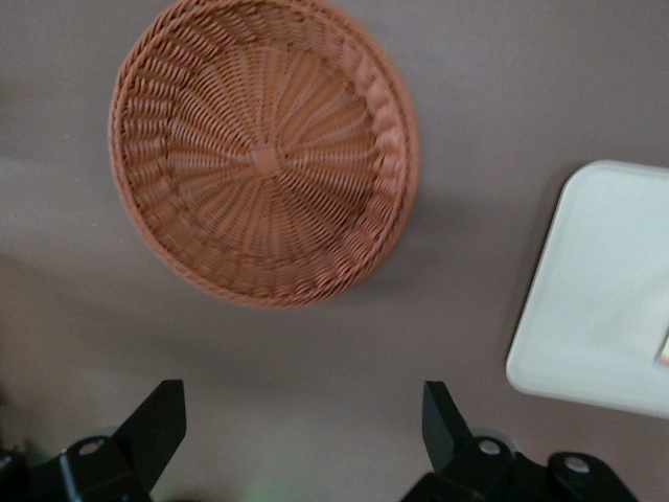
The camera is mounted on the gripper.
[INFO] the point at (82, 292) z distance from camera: 50.9 cm.
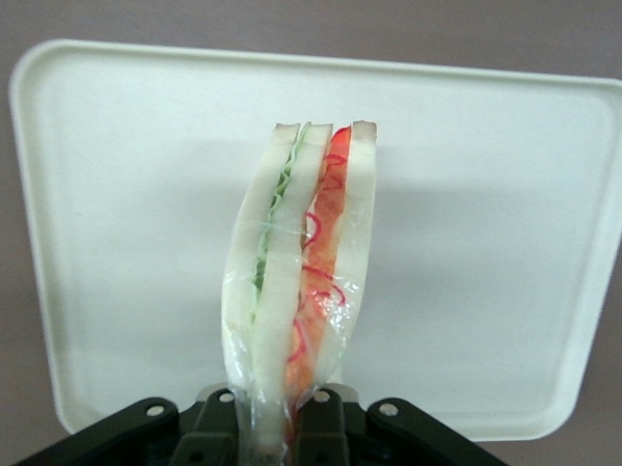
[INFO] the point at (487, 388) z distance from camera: 30.7 cm.
